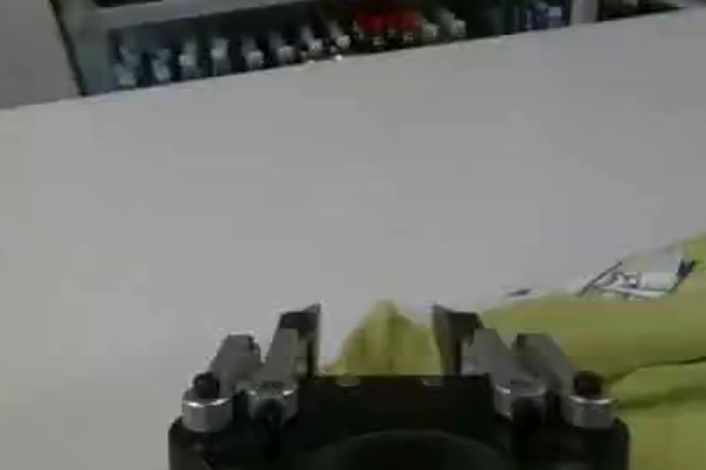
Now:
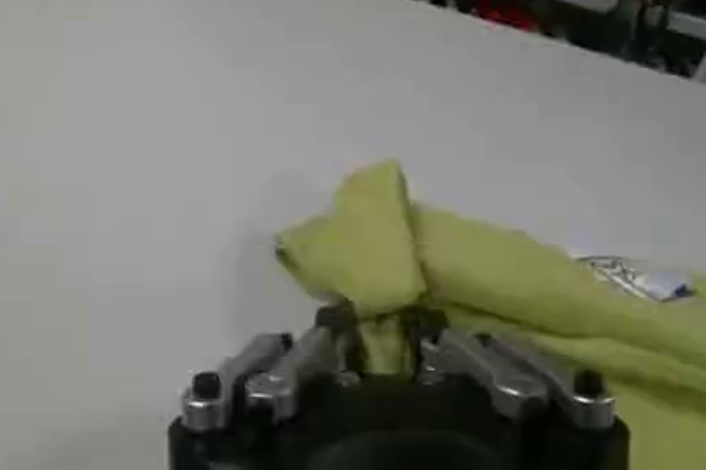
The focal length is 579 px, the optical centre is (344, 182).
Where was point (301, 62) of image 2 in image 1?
[246, 190]
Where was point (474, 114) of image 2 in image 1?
[425, 167]
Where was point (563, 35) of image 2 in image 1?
[445, 12]
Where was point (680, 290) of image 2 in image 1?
[681, 270]
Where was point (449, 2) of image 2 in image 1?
[331, 26]
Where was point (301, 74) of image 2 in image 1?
[252, 204]
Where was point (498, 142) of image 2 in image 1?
[460, 186]
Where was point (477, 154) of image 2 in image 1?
[449, 210]
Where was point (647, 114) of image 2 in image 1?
[568, 86]
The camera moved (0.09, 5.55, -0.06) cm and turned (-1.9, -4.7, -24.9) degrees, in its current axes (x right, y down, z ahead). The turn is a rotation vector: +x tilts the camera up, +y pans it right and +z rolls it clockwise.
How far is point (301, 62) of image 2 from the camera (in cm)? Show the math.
Same point in image 1: (246, 190)
Lens distortion: small
With the camera's turn undone = (246, 190) rotated by (1.9, 4.7, 24.9) degrees = (303, 140)
Shift in y = 140 − 62 = 78 px
Pixels from centre = 140 − 182 = -42 px
Depth = (focal length × move down − pixels from centre × move ahead) ÷ shift = (579 × 5.55 − (-42) × (-0.06)) ÷ 78 = (3213.45 − 2.52) ÷ 78 = 3210.93 ÷ 78 = 41.2 cm
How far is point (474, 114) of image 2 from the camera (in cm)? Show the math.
Same point in image 1: (425, 167)
Lens distortion: small
With the camera's turn undone = (425, 167) rotated by (1.9, 4.7, 24.9) degrees = (476, 194)
Shift in y = 194 − 114 = 80 px
Pixels from centre = 194 − 182 = 12 px
Depth = (focal length × move down − pixels from centre × move ahead) ÷ shift = (579 × 5.55 − 12 × (-0.06)) ÷ 80 = (3213.45 − (-0.72)) ÷ 80 = 3214.17 ÷ 80 = 40.2 cm
